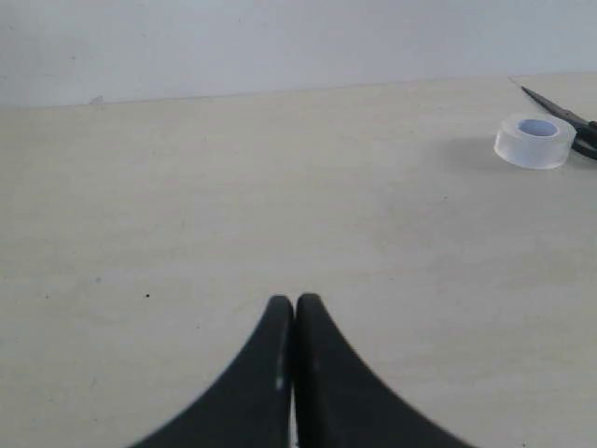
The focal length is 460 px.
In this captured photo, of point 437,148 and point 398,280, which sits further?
point 437,148

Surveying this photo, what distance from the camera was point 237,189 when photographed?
1.568ft

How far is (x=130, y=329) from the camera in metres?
0.34

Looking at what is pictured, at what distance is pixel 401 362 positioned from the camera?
305 millimetres

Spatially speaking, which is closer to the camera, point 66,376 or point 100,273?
point 66,376

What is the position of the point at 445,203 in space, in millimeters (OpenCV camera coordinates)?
(143, -1, 445)

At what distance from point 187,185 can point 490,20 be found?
467 mm

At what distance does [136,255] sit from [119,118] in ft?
0.98

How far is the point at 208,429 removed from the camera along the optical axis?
0.205ft

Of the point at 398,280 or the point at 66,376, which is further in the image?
the point at 398,280

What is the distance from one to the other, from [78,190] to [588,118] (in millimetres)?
608

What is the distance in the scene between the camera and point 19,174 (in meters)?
0.52

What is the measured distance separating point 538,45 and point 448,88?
0.14 metres

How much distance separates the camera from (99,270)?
387 millimetres

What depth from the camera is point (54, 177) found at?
1.676 ft

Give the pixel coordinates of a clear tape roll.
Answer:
(533, 140)

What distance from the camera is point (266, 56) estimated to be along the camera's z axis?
0.65 meters

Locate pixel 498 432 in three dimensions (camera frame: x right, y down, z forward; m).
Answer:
(0.115, 0.131, 0.266)
